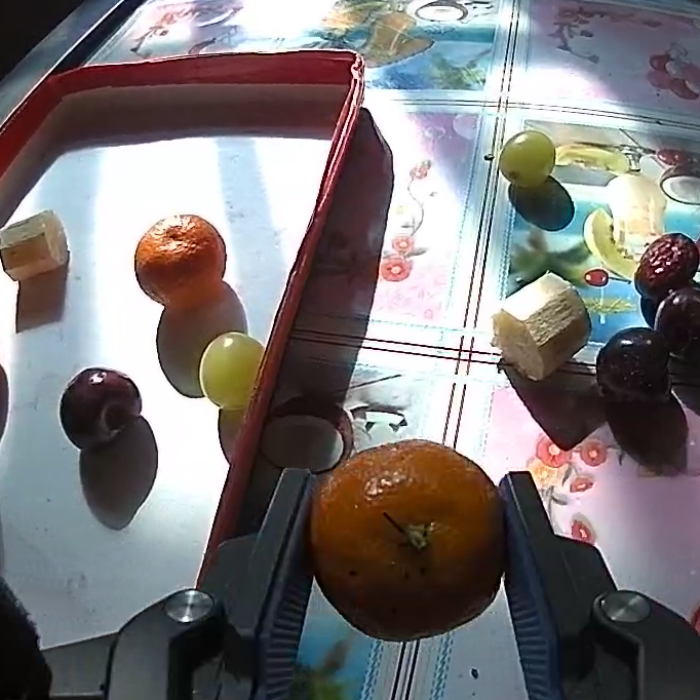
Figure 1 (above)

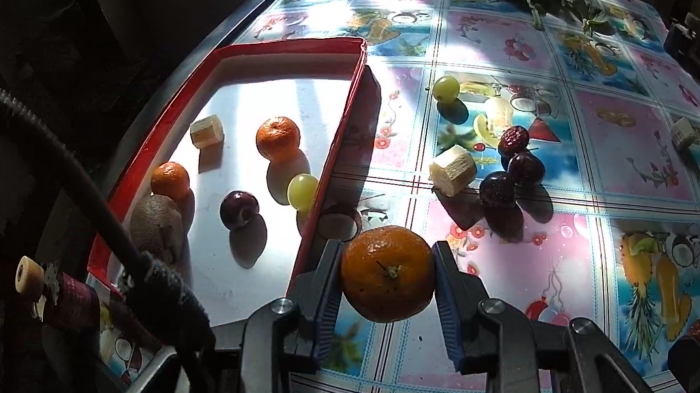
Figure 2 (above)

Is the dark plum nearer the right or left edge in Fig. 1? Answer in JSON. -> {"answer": "left"}
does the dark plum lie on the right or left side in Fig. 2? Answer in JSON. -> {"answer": "left"}
